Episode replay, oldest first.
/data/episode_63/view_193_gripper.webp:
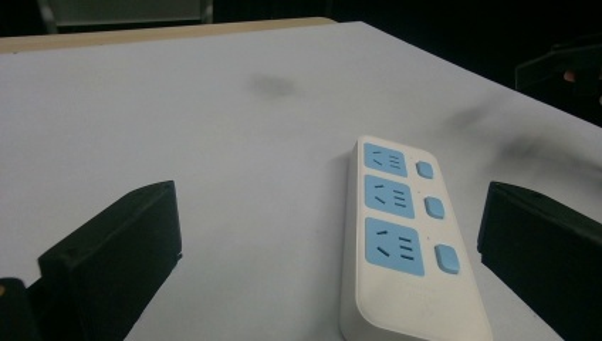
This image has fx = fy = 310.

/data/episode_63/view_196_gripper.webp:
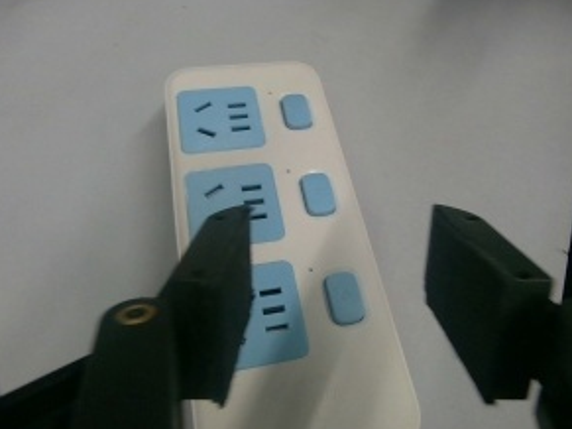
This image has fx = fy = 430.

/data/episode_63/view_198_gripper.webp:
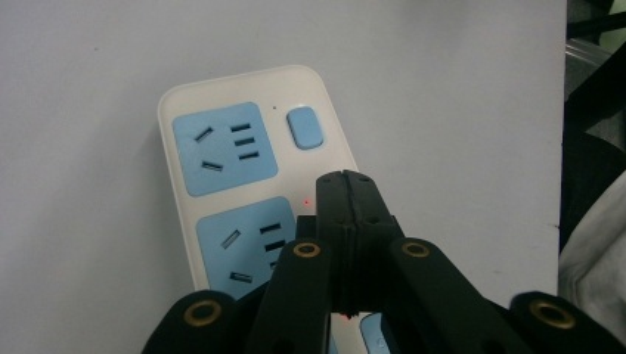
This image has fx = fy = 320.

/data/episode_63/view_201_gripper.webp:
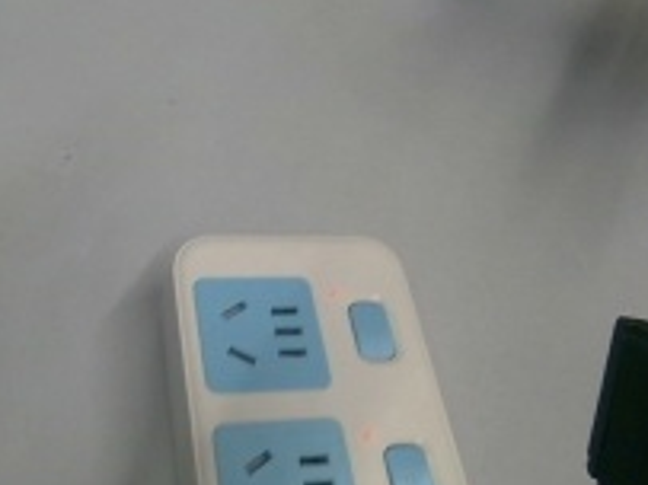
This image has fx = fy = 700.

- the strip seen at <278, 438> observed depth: 172 millimeters.
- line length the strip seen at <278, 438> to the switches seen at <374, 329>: 44 millimeters.
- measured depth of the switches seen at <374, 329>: 200 millimeters.
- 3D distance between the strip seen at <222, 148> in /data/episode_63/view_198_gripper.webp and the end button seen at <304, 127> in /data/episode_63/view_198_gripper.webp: 34 millimeters.
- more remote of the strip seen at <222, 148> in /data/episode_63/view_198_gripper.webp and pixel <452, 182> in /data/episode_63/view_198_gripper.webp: Pixel <452, 182> in /data/episode_63/view_198_gripper.webp.
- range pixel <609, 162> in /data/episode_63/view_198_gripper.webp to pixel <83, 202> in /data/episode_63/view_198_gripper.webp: 390 millimeters.
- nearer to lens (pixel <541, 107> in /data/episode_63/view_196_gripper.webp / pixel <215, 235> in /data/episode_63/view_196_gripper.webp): Pixel <215, 235> in /data/episode_63/view_196_gripper.webp.
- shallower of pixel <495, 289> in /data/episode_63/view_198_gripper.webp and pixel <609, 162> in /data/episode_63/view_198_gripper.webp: Pixel <495, 289> in /data/episode_63/view_198_gripper.webp.
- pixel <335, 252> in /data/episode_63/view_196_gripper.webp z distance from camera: 156 millimeters.
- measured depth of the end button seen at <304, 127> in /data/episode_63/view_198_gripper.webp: 132 millimeters.
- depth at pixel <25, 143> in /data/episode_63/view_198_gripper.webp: 144 millimeters.
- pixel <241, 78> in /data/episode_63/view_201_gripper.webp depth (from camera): 281 millimeters.
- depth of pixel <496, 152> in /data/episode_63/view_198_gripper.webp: 176 millimeters.
